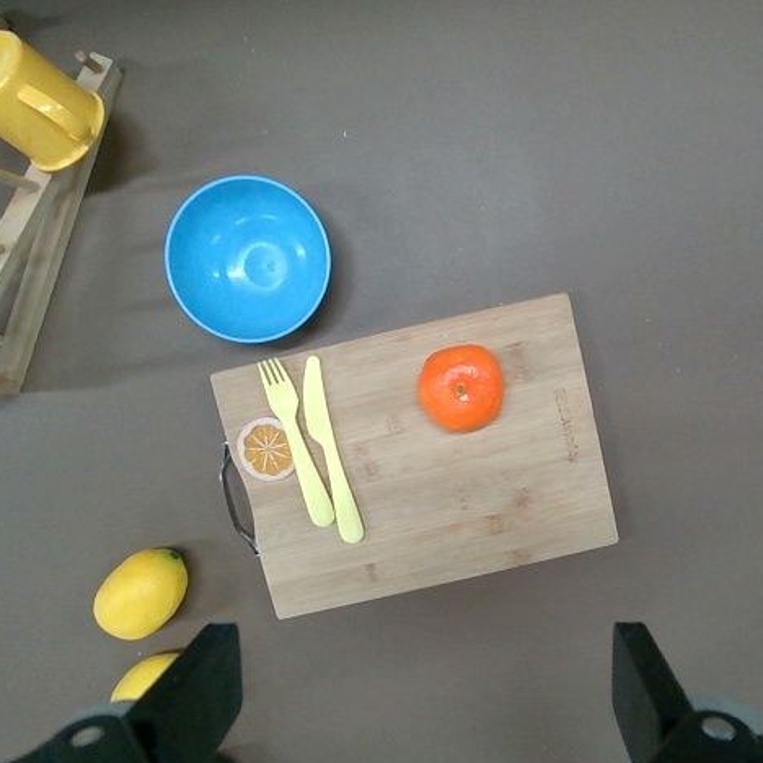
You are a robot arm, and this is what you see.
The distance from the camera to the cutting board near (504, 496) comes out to 58.3 centimeters.
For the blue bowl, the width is 13.4 centimeters.
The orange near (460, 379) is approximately 7.2 centimeters in width.
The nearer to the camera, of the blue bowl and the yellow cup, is the yellow cup.
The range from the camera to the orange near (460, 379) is 52.0 centimeters.
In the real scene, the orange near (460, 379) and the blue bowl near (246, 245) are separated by 22.4 centimeters, point to point.
